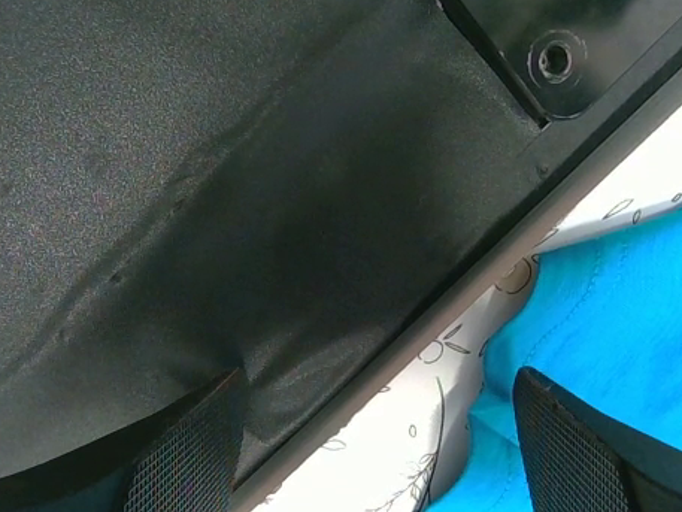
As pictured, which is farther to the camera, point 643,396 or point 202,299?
point 643,396

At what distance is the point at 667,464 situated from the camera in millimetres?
79

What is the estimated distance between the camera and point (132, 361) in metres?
0.14

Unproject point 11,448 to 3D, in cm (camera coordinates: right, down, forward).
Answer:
(-8.0, 4.7, 14.3)

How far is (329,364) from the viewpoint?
0.15m

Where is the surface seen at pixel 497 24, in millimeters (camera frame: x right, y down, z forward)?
(35, -51, 131)

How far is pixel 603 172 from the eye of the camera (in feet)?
0.49

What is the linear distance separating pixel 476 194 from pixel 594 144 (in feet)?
0.11

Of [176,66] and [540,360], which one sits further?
[540,360]

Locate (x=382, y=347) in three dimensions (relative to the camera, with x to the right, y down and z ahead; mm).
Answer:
(11, 24, 153)

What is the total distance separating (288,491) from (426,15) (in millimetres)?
125

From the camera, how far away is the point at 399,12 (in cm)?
13.4

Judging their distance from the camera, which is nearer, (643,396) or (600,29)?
(600,29)

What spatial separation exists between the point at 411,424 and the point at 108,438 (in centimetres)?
8.4

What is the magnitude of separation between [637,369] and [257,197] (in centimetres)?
11.6

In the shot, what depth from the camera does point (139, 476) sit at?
8.5 cm

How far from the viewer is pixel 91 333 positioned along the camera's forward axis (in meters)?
0.14

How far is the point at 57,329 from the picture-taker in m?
0.14

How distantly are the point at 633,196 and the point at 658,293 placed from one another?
0.03 meters

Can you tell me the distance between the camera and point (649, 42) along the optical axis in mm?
137

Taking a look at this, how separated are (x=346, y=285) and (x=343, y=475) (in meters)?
0.05
